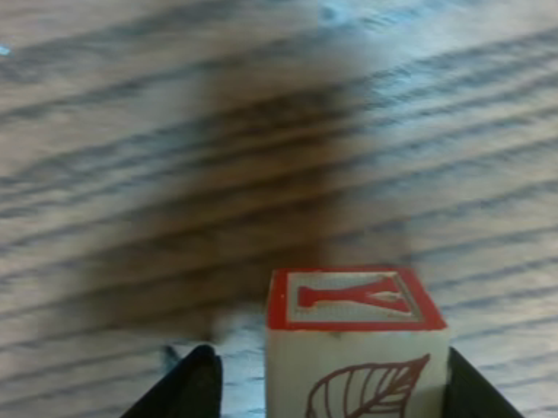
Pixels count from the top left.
How much distance lies between the surface at (334, 300) and the surface at (238, 386), point to point (cm)? Reply in plain English.
Answer: From the surface at (334, 300) to the surface at (238, 386) it is 3.9 cm.
Camera-to-surface at (241, 72) range (cm)? Reply in plain English.
Answer: The surface at (241, 72) is at a depth of 9.3 cm.
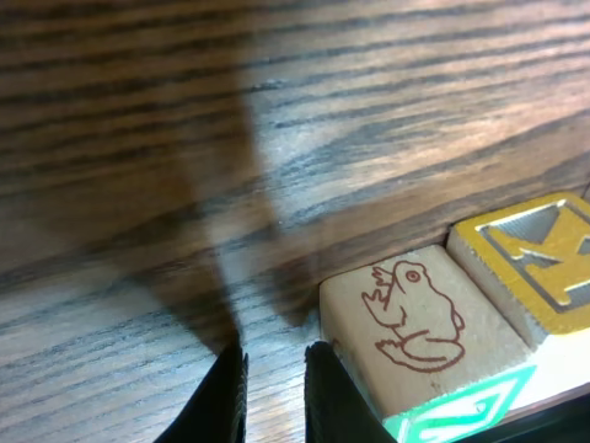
How much distance lies between the surface at (467, 334) and the surface at (323, 372), point to point (cm)? Reply in plain English.
Answer: From the surface at (467, 334) to the surface at (323, 372) it is 2.8 cm.
Camera-to-surface at (337, 218) range (cm)? Reply in plain English.
Answer: The surface at (337, 218) is at a depth of 7.6 cm.
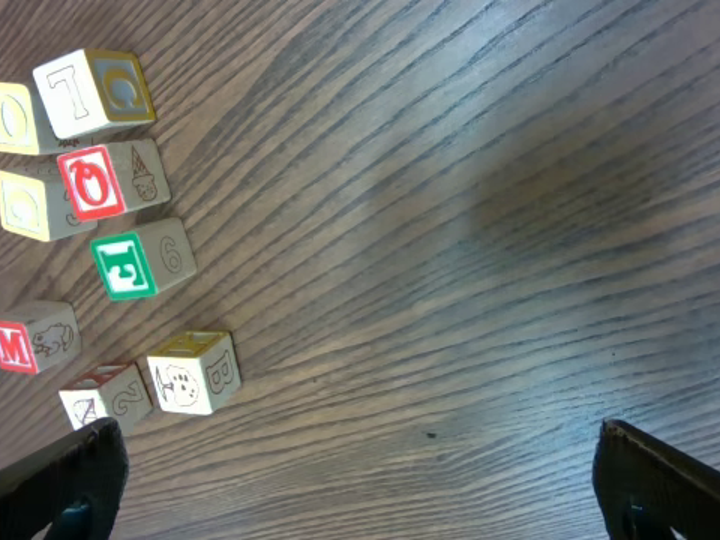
How much distance lies between the surface at (461, 36) and the surface at (119, 39), point to point (cm)? Reply in plain English.
Answer: From the surface at (461, 36) to the surface at (119, 39) it is 15.1 cm.
Camera-to-surface at (119, 39) range (cm)? Reply in plain English.
Answer: The surface at (119, 39) is at a depth of 21.5 cm.
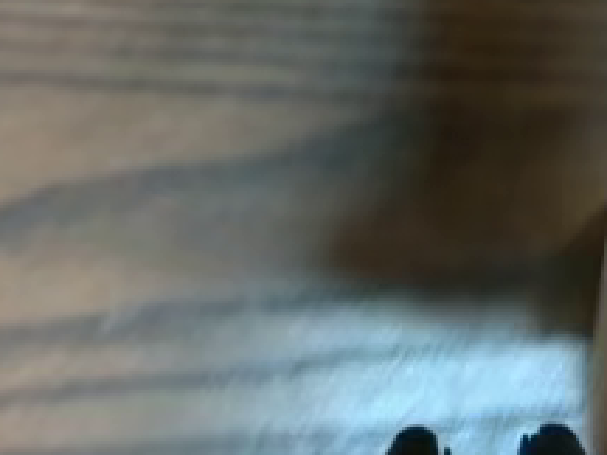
How much distance lies between the surface at (363, 43) and the surface at (245, 198), point to point (cm)? Reply in plain English.
Answer: From the surface at (363, 43) to the surface at (245, 198) it is 2.4 cm.
Camera-to-surface at (198, 21) range (cm)? Reply in plain English.
Answer: The surface at (198, 21) is at a depth of 10.8 cm.
